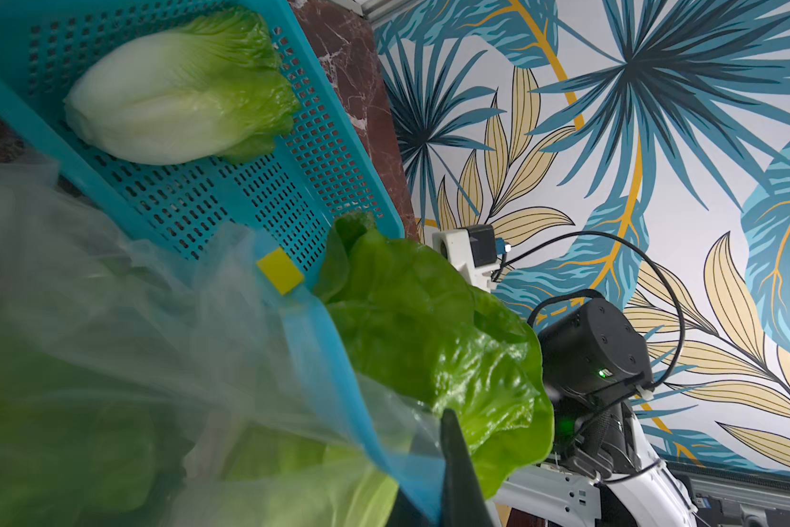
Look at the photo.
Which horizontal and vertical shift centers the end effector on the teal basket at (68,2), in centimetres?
23 centimetres to the left, then 12 centimetres up
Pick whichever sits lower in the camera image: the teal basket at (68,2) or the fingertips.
the fingertips
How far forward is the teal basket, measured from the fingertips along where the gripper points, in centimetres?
~18 centimetres
